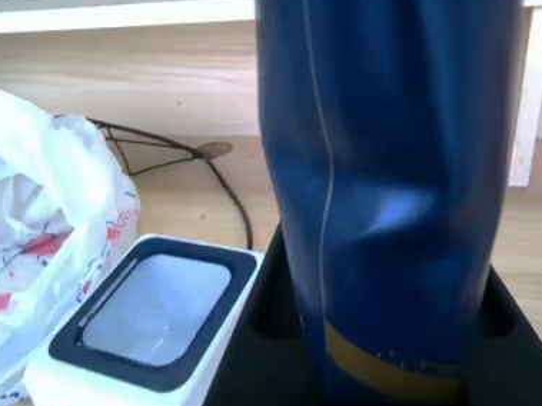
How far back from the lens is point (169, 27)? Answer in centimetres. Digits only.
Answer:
53.8
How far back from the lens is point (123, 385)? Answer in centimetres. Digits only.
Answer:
22.6
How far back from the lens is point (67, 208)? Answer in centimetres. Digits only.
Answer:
38.8
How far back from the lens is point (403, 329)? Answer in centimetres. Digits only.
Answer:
5.9
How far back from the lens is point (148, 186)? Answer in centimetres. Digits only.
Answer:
53.2
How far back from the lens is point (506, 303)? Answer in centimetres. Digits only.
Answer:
8.2
